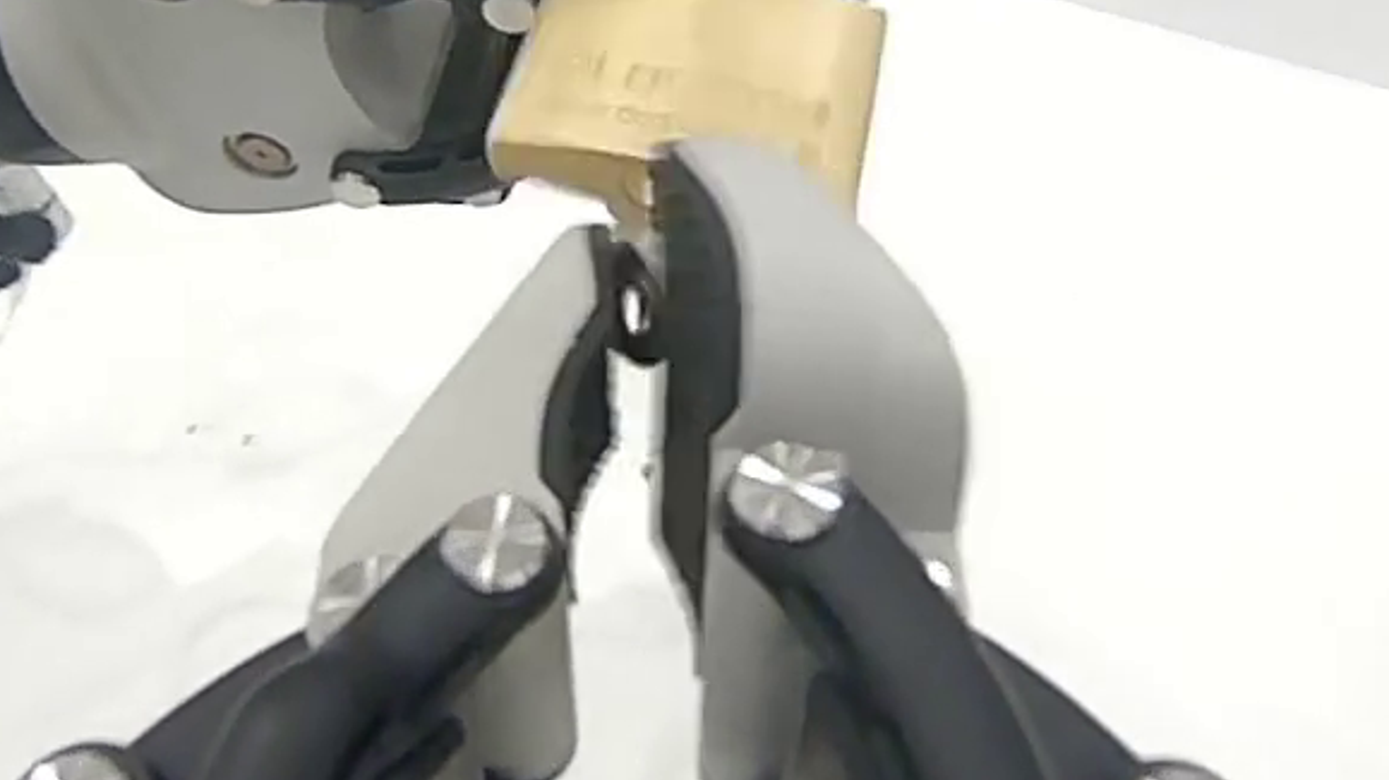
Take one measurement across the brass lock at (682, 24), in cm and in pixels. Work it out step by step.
True size ~ 4.6 cm
Endpoints: (533, 27), (884, 21)
Size in pixels = sqrt((884 - 533)**2 + (27 - 21)**2) = 351 px
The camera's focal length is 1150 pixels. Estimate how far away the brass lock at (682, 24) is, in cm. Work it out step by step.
Distance = focal length * true size / size in pixels = 1150 * 4.6 / 351 = 15.1 cm
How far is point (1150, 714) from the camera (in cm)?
26.7
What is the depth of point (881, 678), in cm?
7.5
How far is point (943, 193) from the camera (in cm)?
41.0
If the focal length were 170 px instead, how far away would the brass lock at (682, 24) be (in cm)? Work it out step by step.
Distance = focal length * true size / size in pixels = 170 * 4.6 / 351 = 2.2 cm
